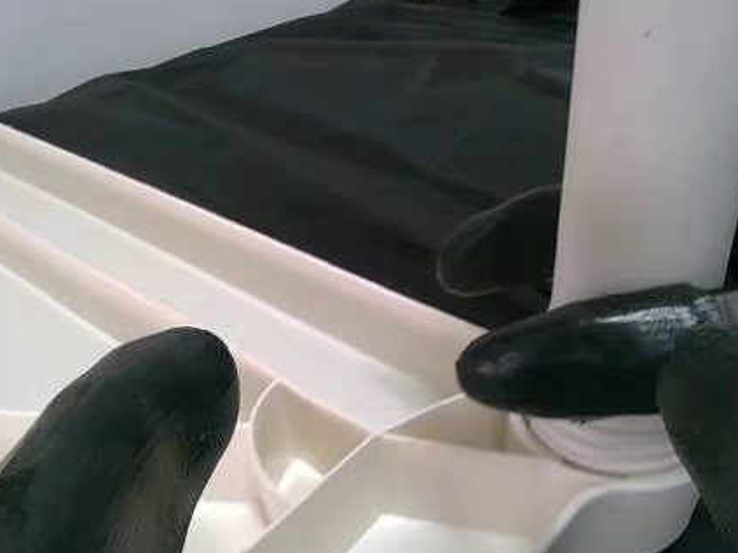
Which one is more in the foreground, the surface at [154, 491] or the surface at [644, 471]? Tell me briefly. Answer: The surface at [154, 491] is nearer the lens.
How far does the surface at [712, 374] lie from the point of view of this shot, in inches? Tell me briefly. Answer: That's 3.4 inches.
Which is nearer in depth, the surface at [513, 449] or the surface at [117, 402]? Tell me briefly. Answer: Pretty sure it's the surface at [117, 402].
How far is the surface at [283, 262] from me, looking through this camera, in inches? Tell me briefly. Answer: About 9.6 inches.
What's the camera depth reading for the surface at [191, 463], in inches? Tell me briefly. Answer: I'd estimate 3.3 inches.
